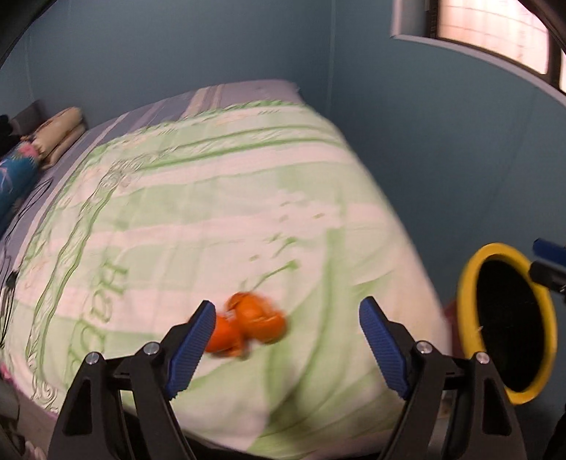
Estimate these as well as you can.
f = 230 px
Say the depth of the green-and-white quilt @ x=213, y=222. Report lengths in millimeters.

Estimated at 355 mm.

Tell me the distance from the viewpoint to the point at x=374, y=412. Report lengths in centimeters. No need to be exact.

17 cm.

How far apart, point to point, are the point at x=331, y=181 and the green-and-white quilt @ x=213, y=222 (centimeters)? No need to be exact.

Somewhere around 21 cm.

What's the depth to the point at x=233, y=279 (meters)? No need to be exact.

Looks like 0.28 m.

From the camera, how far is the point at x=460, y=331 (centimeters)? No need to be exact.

That's 19 cm.

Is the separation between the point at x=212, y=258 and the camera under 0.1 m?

Nope

